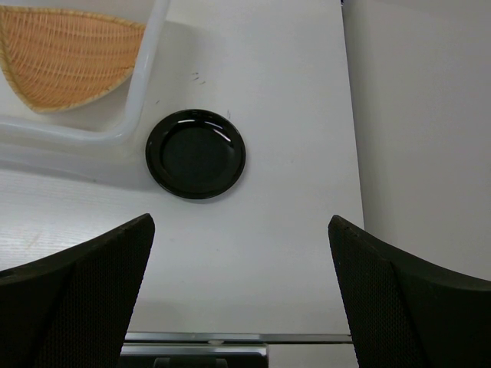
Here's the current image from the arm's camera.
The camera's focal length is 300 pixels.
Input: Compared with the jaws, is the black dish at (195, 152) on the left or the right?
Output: left
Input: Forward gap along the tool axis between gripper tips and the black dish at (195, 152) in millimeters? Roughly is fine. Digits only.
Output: 248
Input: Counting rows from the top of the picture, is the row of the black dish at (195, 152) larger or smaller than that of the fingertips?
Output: smaller
